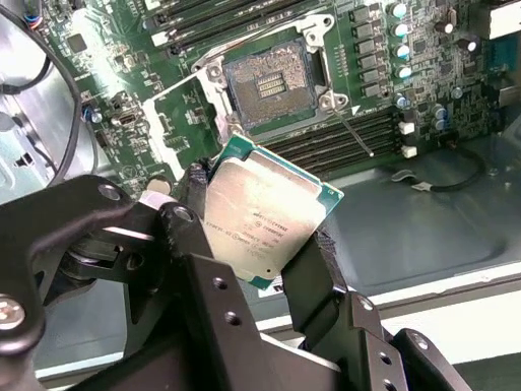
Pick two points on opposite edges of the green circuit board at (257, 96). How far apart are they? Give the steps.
Physical size ~ 30.1 cm
Opposite edges: (83, 96), (486, 96)
Size in the image = 486 - 83 = 403 px
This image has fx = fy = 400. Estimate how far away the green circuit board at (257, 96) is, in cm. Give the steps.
Distance = focal length * physical size / size in the image = 400 * 30.1 / 403 = 29.9 cm
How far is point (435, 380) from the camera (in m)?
0.10
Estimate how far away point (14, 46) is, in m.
0.29
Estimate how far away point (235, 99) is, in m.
0.30
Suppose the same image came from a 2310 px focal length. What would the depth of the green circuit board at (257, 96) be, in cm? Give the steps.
Distance = focal length * physical size / size in the image = 2310 * 30.1 / 403 = 172.5 cm
